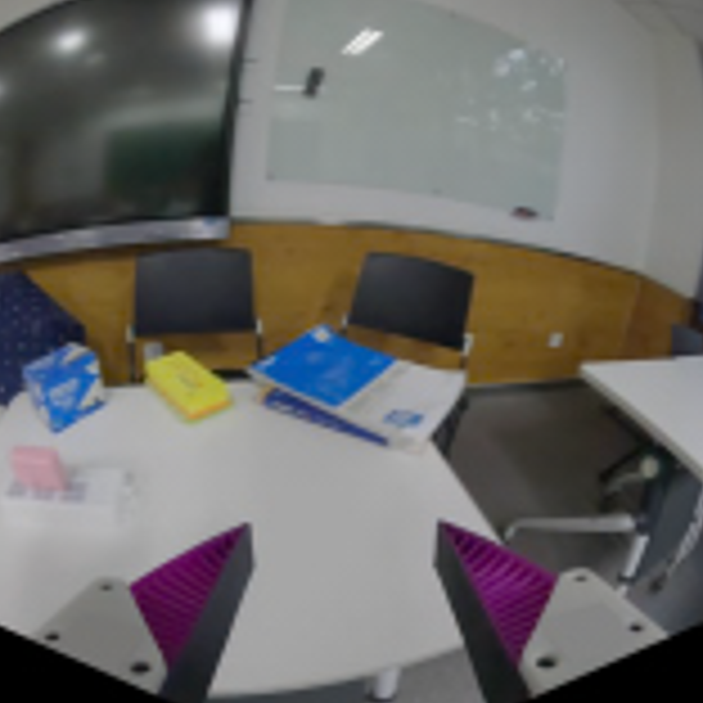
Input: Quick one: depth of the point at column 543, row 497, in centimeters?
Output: 153
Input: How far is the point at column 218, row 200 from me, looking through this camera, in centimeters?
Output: 129
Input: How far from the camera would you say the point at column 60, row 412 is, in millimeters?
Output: 460
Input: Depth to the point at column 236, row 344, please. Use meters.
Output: 1.69
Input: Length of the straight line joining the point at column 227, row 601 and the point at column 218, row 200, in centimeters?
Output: 141
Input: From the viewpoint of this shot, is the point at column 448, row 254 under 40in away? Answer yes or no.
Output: No.
